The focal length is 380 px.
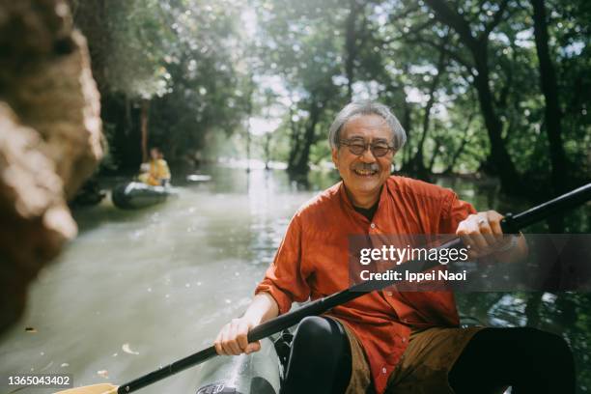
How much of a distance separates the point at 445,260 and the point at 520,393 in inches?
24.7

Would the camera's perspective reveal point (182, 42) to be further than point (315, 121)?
No

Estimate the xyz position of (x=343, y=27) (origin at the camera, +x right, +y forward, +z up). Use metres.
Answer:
(1.85, 14.71, 6.57)

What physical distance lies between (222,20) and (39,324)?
14.3 m

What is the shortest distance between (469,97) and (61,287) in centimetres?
2174

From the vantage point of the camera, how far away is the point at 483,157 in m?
27.4

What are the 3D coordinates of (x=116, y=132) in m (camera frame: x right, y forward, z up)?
(-11.29, 23.92, 4.05)

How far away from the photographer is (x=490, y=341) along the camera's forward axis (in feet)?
5.65

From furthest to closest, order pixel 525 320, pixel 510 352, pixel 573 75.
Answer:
pixel 573 75, pixel 525 320, pixel 510 352

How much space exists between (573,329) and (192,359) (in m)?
3.89

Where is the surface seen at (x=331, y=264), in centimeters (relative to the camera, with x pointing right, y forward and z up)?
(20, 206, -36)

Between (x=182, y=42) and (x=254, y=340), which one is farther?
(x=182, y=42)

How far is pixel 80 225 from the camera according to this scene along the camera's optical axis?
885 cm

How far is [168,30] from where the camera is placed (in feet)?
40.3

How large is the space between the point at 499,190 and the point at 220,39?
15.7 meters

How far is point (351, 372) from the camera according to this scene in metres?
1.73

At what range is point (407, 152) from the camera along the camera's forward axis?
29797mm

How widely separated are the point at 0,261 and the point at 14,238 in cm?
5

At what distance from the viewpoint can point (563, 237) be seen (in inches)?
258

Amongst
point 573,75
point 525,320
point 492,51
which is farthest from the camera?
point 492,51

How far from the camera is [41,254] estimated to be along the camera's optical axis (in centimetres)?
65

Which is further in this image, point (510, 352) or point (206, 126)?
point (206, 126)

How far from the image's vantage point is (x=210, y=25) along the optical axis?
14414 mm
